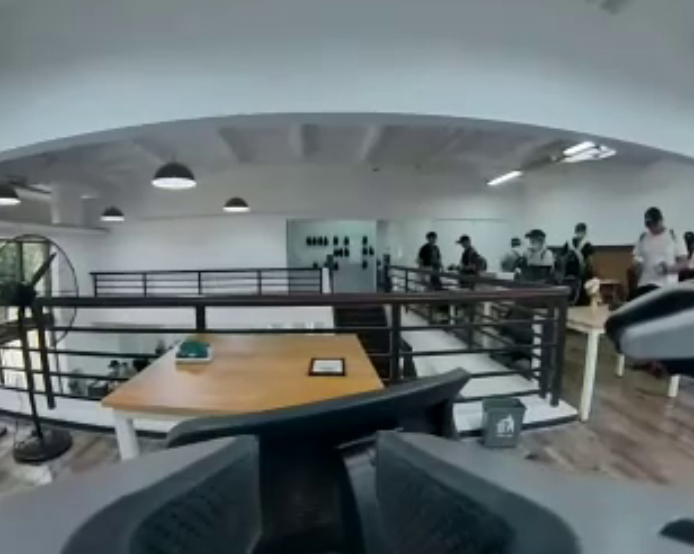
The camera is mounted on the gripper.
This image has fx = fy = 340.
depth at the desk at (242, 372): 4.5 ft.
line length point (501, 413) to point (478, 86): 7.1 ft.
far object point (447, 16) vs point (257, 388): Point (447, 16).
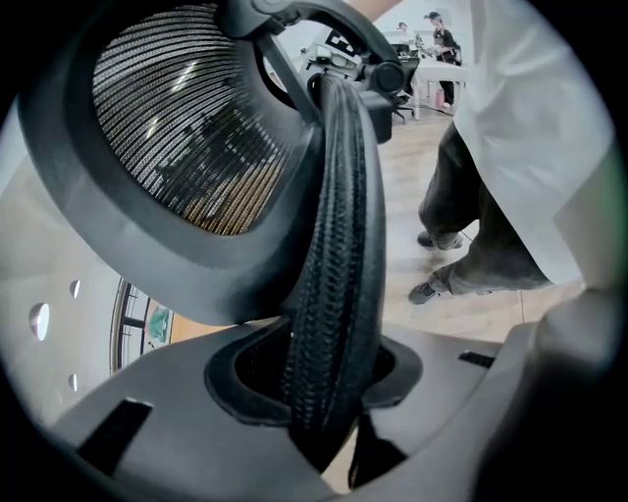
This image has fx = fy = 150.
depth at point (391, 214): 3.7 ft.
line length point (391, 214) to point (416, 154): 2.9 ft.
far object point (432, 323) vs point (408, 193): Point (408, 193).
